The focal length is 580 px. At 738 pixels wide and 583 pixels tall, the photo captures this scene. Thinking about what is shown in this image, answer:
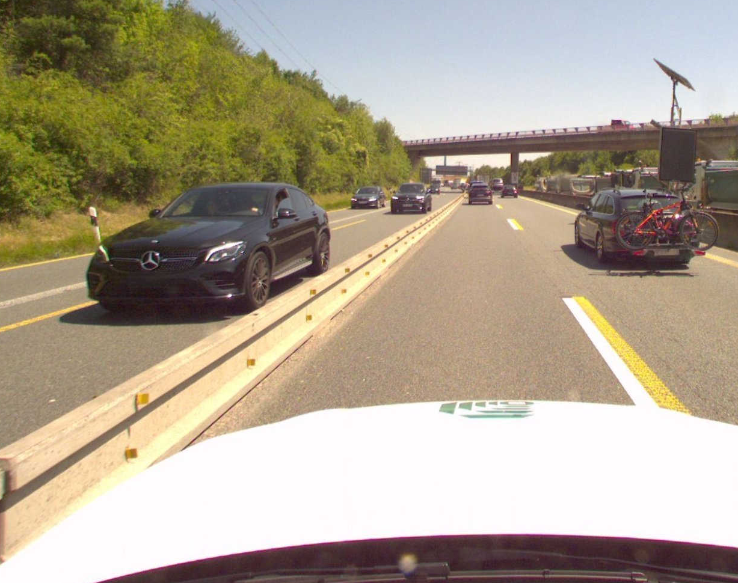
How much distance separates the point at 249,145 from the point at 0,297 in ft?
82.8

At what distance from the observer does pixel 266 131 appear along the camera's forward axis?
3496cm

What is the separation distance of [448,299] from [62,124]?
54.0 feet

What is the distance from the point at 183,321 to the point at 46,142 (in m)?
15.4

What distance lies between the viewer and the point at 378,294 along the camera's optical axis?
849 centimetres

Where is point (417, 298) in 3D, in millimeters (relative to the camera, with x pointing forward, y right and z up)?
(8008, 710, -77)

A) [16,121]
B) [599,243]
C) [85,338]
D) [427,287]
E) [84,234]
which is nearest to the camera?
[85,338]

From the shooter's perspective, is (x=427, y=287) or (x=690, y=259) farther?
(x=690, y=259)

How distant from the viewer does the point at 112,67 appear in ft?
90.2

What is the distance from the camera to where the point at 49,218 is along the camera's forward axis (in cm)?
1891

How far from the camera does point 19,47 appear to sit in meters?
23.7

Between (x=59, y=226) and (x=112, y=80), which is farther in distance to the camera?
(x=112, y=80)

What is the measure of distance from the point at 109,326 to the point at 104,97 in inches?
839

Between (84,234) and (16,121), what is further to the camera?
(16,121)

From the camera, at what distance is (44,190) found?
18965mm

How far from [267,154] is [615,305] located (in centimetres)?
3182

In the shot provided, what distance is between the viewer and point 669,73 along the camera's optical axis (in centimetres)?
2089

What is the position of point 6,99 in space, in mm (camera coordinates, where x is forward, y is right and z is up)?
(17816, -9865, 5435)

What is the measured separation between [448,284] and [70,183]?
1573 cm

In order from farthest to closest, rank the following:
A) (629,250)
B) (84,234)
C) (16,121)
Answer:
(16,121)
(84,234)
(629,250)

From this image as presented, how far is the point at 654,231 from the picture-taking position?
9.12m

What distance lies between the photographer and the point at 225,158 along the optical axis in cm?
2846

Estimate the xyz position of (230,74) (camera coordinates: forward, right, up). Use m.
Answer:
(37.39, -8.52, 13.63)
